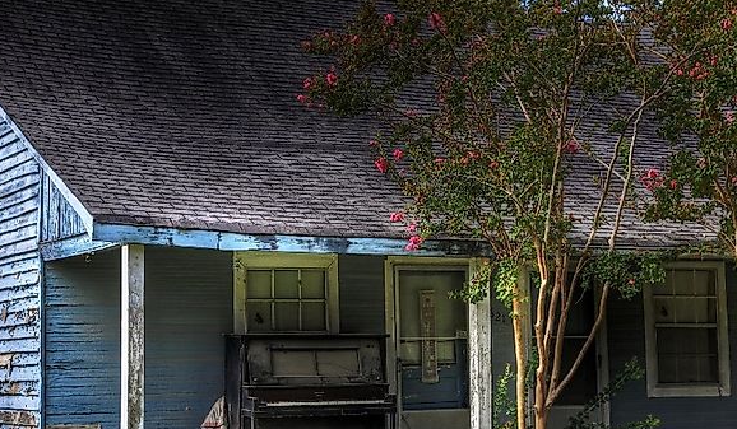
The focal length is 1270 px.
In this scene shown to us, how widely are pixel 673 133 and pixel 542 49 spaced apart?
4.53 feet

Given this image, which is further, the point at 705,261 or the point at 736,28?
the point at 705,261

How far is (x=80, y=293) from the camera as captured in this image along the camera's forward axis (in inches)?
453

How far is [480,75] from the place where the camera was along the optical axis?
10611 mm

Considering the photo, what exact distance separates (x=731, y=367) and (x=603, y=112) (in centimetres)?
347

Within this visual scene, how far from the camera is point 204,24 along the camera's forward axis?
15.1 m

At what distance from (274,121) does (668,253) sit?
13.8 feet

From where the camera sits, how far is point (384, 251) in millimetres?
10536

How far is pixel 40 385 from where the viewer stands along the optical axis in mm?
11277

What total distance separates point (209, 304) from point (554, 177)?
3.67m

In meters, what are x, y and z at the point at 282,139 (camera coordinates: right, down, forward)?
(-0.85, -0.75, 12.63)

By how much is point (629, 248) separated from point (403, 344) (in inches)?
106

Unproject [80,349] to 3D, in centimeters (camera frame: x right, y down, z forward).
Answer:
(-260, 122, 1144)

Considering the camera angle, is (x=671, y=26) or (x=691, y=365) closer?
(x=671, y=26)

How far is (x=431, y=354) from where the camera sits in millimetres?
13029

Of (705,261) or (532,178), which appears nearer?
(532,178)

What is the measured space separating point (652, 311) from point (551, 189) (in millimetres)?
3809

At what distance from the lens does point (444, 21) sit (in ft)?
35.4

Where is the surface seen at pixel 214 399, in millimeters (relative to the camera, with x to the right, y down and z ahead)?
(-1451, 1746, 11956)

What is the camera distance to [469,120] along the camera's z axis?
1143 centimetres

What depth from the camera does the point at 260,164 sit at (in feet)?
38.5
